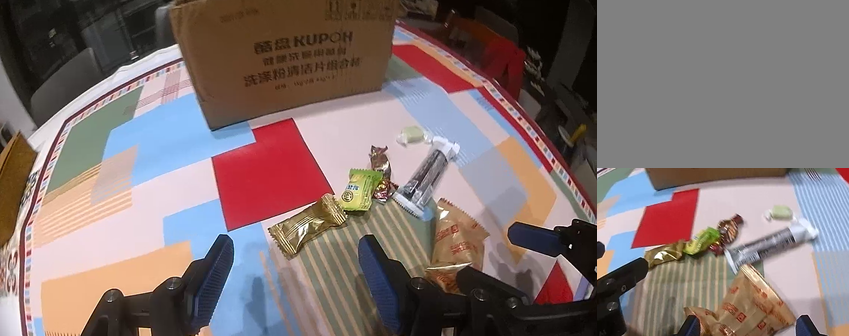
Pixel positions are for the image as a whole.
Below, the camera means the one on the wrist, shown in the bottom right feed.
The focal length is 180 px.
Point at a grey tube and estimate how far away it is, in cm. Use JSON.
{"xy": [769, 243], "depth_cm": 18.1}
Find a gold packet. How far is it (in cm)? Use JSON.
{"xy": [665, 253], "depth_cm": 19.4}
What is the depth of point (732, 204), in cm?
23.5
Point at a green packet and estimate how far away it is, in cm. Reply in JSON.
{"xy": [703, 240], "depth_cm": 18.7}
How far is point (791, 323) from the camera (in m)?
0.15
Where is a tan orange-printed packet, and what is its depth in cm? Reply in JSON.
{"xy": [745, 319], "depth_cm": 12.8}
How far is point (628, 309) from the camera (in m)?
0.17
